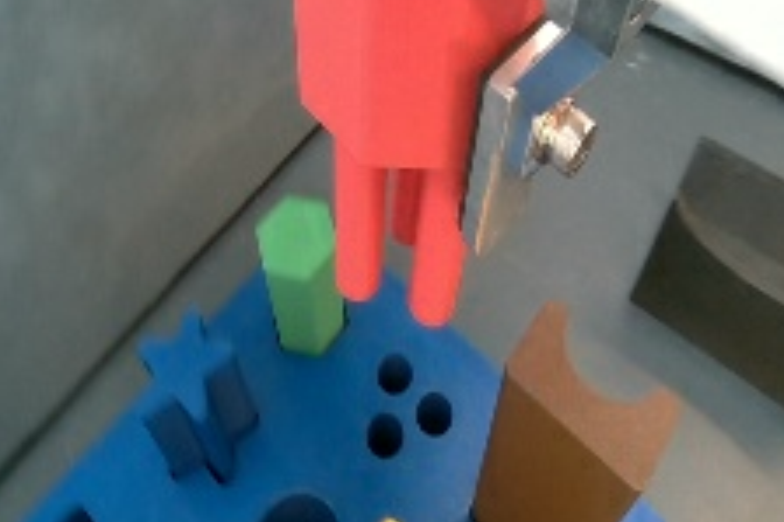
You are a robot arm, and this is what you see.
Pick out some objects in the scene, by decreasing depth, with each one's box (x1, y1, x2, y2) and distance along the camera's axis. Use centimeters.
1. green hexagonal block: [256, 196, 343, 357], 26.7 cm
2. blue star-shaped block: [140, 312, 256, 480], 23.0 cm

